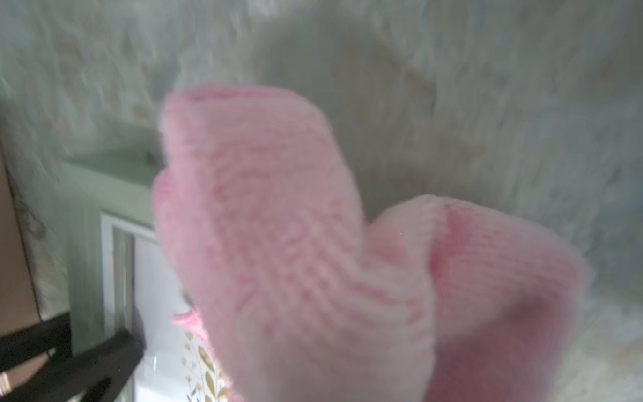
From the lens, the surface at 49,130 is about 13.3 centimetres away.
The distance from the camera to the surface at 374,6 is 9.4 centimetres.
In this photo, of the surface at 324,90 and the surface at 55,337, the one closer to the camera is the surface at 324,90.
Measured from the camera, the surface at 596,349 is 10.5 centimetres away.
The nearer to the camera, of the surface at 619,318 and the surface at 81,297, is the surface at 619,318.
